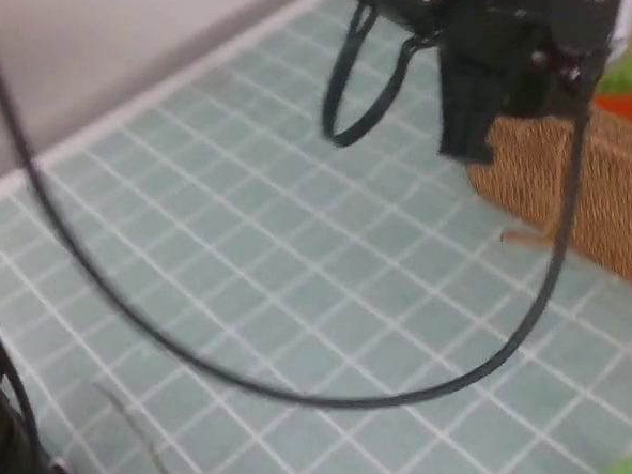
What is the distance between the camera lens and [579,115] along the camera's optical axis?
17.41 inches

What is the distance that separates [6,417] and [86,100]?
2.042ft

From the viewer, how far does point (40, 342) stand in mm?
795

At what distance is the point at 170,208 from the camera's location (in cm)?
88.3

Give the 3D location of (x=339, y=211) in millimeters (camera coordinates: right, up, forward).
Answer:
(19, 21, 801)

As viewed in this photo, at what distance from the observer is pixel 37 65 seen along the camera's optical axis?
1167mm

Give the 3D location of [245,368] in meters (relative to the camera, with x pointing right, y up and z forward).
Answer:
(-0.049, -0.093, 0.698)

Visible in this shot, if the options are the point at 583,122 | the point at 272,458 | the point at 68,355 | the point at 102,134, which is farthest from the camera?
the point at 102,134

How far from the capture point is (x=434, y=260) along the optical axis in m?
0.717

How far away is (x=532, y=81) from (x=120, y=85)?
792 millimetres

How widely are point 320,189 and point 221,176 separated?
0.110 m

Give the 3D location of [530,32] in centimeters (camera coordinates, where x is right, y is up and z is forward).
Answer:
(9.2, 8.8, 40.9)

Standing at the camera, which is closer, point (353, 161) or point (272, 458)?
point (272, 458)

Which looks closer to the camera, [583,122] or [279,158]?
[583,122]

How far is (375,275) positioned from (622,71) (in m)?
0.246

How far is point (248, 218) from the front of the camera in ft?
2.737

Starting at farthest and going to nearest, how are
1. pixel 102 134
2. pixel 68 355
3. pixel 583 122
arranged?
pixel 102 134, pixel 68 355, pixel 583 122

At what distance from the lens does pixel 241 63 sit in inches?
41.52

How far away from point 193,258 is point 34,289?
5.53 inches

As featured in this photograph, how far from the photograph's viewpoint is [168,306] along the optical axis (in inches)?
30.65

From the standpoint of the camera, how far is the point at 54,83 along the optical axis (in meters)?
1.157

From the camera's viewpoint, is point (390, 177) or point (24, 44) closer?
point (390, 177)

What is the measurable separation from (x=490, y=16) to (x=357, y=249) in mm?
369
